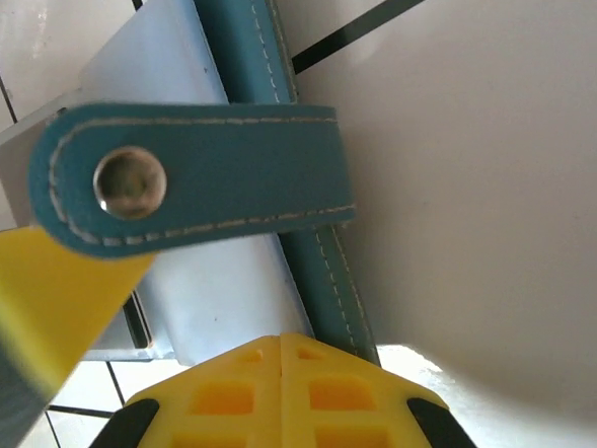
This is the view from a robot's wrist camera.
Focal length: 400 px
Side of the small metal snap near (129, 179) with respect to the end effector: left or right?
Left
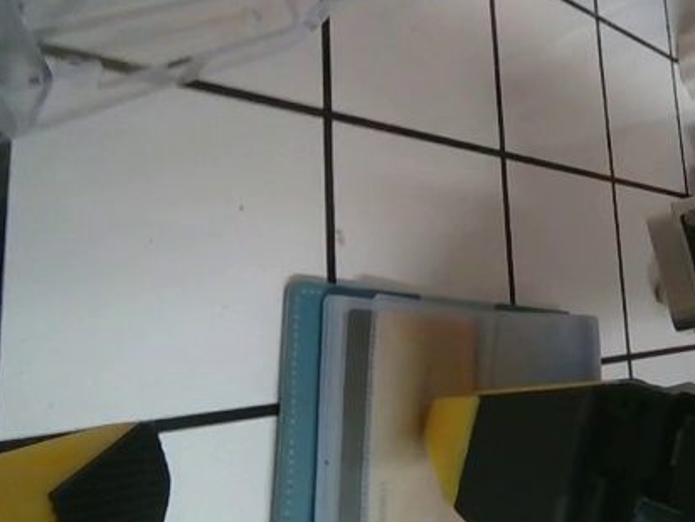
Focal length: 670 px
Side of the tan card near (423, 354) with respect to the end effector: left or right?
Left
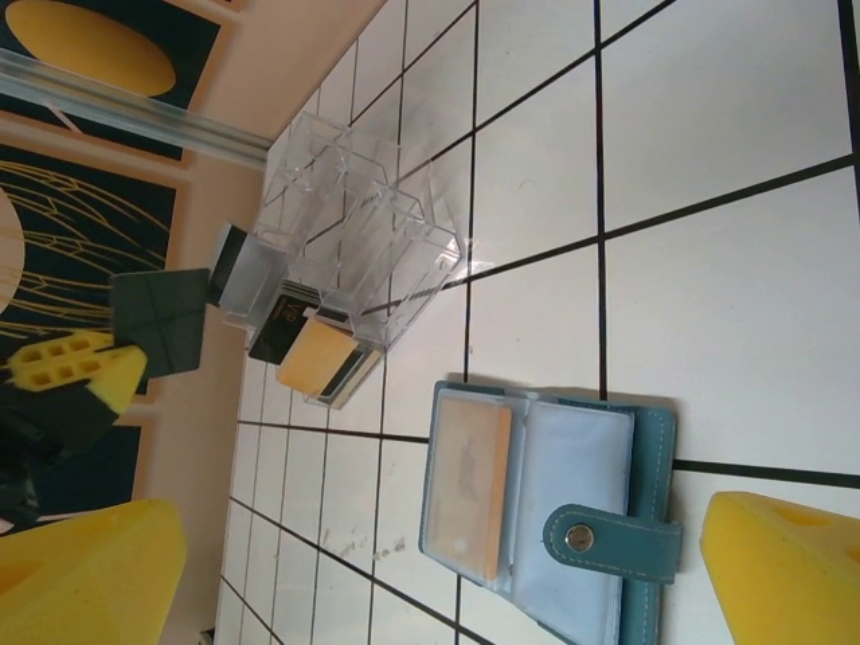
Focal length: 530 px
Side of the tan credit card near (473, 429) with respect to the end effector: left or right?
Right
